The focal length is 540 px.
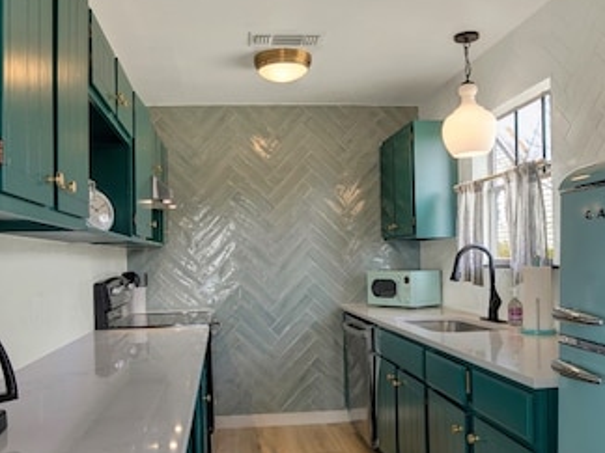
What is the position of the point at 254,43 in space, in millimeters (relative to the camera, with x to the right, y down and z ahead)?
(-277, -1018, 3078)

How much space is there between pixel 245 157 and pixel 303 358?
165cm

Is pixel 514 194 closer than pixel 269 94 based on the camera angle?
Yes

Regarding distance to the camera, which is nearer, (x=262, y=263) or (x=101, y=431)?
(x=101, y=431)

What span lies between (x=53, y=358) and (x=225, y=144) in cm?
239

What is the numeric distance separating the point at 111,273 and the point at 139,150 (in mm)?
1233

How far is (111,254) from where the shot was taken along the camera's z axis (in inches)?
148

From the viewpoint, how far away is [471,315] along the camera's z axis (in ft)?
11.5

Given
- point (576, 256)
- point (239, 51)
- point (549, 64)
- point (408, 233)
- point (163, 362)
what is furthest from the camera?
point (408, 233)

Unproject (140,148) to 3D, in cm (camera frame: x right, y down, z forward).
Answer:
(-89, -42, 293)

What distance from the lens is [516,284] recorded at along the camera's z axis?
295 centimetres

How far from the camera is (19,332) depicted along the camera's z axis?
6.64 feet

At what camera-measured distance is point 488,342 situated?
7.75 feet

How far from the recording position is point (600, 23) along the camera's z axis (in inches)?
92.4

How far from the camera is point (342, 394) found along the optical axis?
4.27 m

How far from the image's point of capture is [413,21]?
9.49 feet

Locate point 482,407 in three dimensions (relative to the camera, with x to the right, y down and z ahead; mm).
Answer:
(661, 676, 2037)

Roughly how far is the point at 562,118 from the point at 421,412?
60.1 inches

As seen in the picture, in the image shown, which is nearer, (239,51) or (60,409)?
(60,409)

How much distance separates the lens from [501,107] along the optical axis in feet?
10.5

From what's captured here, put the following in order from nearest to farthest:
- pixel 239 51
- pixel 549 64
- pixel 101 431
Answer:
pixel 101 431 < pixel 549 64 < pixel 239 51

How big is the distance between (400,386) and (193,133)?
249cm

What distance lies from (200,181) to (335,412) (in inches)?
83.0
